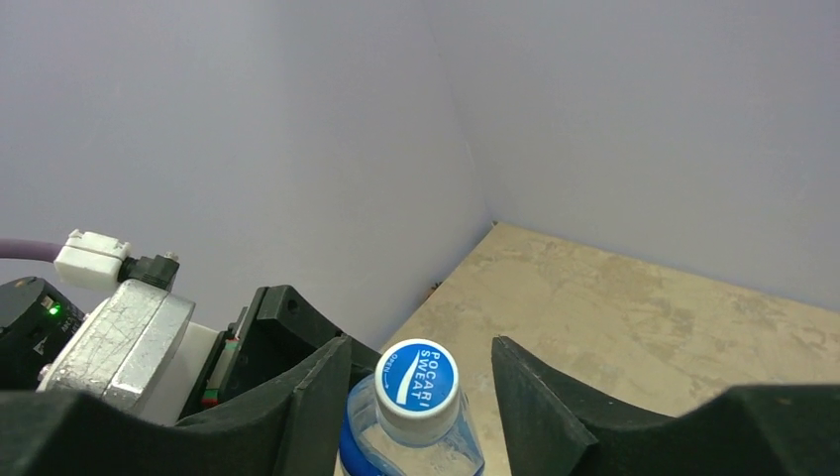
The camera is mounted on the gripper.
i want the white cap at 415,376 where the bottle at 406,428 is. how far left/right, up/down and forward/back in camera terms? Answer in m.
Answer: Left: 0.003 metres; down: 0.018 metres; back: 0.002 metres
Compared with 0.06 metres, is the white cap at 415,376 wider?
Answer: No
